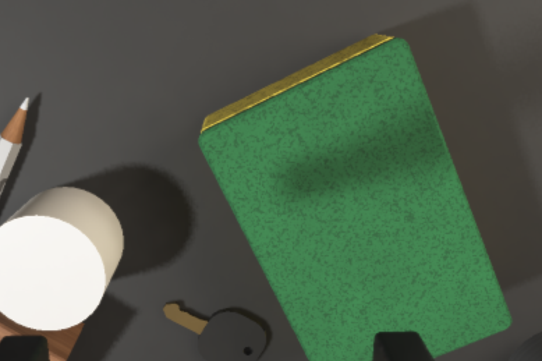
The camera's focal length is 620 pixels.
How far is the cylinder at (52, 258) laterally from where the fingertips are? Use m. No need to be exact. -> left 0.05 meters
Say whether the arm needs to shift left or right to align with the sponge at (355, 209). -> right
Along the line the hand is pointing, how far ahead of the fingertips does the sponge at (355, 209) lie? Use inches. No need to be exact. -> 3 inches
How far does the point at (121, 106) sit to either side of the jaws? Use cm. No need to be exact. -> left 3 centimeters
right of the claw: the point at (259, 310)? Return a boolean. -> true
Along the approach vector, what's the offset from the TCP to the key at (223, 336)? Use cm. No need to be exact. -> 11 centimeters
